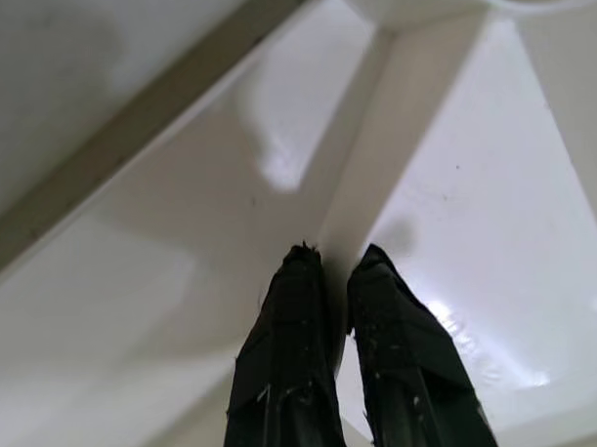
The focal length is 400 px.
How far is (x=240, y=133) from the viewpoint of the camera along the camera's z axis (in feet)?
0.348

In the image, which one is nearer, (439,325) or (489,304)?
(439,325)

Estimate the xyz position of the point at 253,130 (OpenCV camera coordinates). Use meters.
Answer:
(-0.012, -0.025, 0.107)

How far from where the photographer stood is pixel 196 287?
0.410ft

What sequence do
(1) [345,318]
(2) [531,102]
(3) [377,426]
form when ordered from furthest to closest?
(2) [531,102] → (1) [345,318] → (3) [377,426]

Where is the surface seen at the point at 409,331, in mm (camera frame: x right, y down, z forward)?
(19, 19, 68)

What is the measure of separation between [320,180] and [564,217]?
9.4 centimetres

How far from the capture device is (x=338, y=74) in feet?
0.351

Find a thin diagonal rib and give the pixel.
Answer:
[363, 178]

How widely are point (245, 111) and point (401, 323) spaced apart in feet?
0.219

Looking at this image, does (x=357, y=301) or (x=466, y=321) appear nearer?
(x=357, y=301)

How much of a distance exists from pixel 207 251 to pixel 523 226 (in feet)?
0.357

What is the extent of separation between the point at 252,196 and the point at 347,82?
1.63 inches

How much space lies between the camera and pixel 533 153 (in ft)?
0.422

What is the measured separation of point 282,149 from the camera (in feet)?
0.366

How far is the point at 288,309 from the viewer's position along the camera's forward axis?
74 mm

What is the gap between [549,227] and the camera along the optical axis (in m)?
0.142

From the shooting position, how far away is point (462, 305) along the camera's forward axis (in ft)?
0.471
